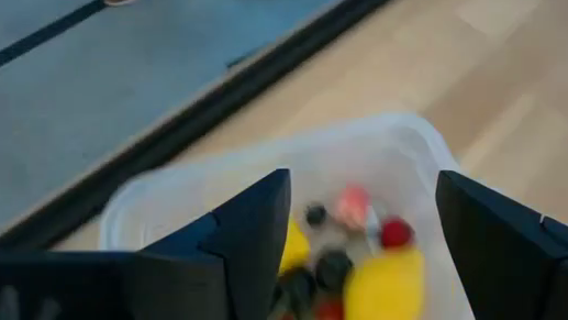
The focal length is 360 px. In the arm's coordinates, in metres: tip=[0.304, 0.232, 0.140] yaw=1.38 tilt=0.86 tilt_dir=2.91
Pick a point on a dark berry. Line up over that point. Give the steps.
Dark berry: at (334, 265)
Where the gripper would land: (341, 255)
Offset right in the image ≈ -0.004 m
Offset up in the image ≈ -0.006 m
Image right, in the arm's axes = (cos(yaw), sin(yaw)) = (cos(1.38), sin(1.38)) = (0.190, 0.982)
Image up, in the arm's axes = (-sin(yaw), cos(yaw)) = (-0.982, 0.190)
Move = offset right · image right + offset up · image up = -0.004 · (0.190, 0.982) + (-0.006) · (-0.982, 0.190) = (0.005, -0.005) m
Target = tip + move = (0.304, 0.232) + (0.005, -0.005) = (0.309, 0.227) m
Length of the move = √(0.005² + (-0.005)²) = 0.007 m
Lined up to begin with (within 0.02 m)? 0.007 < 0.02, so yes
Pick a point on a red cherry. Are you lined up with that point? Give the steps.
Red cherry: at (396, 233)
Where the gripper would land: (341, 255)
Offset right in the image ≈ 0.038 m
Offset up in the image ≈ 0.015 m
Image right, in the arm's axes = (cos(yaw), sin(yaw)) = (cos(1.38), sin(1.38)) = (0.190, 0.982)
Image up, in the arm's axes = (-sin(yaw), cos(yaw)) = (-0.982, 0.190)
Move = offset right · image right + offset up · image up = 0.038 · (0.190, 0.982) + 0.015 · (-0.982, 0.190) = (-0.008, 0.040) m
Target = tip + move = (0.304, 0.232) + (-0.008, 0.040) = (0.296, 0.272) m
Length of the move = √((-0.008)² + 0.040²) = 0.041 m
Lined up (within 0.02 m)? 0.041 ≥ 0.02, so no
